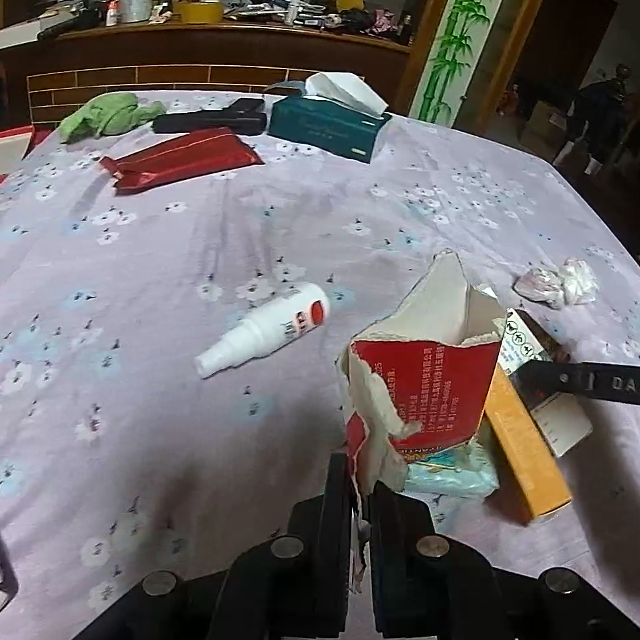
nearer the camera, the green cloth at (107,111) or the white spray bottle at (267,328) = white spray bottle
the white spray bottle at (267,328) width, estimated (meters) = 0.031
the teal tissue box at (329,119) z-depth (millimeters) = 456
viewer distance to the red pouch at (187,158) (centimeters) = 38.3
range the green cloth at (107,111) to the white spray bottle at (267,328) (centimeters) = 42.3
